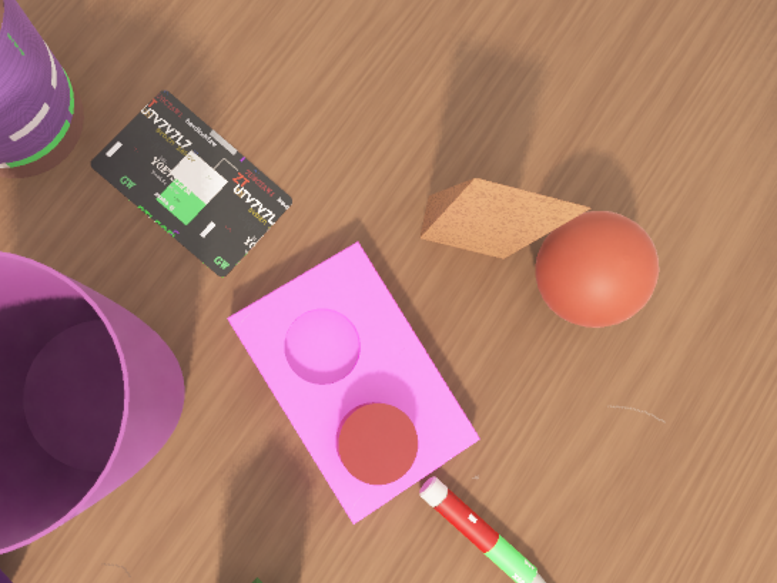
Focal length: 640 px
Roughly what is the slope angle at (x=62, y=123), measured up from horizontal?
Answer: 90 degrees
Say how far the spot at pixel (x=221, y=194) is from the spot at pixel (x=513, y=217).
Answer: 14.5 cm
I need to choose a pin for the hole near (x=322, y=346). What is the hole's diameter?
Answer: 3.6 cm
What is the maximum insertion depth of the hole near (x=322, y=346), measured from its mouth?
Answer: 0.7 cm
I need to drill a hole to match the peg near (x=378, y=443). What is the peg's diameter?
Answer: 3.6 cm
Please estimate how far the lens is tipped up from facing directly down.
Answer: 13 degrees
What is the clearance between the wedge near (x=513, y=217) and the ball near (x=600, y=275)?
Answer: 0.9 cm
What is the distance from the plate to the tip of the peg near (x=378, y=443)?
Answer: 1.6 cm
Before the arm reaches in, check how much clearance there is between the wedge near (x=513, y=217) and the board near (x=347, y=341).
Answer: 3.2 cm
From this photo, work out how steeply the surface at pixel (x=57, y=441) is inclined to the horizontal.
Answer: 0 degrees
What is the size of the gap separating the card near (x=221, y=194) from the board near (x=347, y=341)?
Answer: 2.0 cm
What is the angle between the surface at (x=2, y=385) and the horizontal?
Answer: 86 degrees
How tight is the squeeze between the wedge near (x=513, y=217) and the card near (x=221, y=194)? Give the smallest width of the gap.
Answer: 6.8 cm
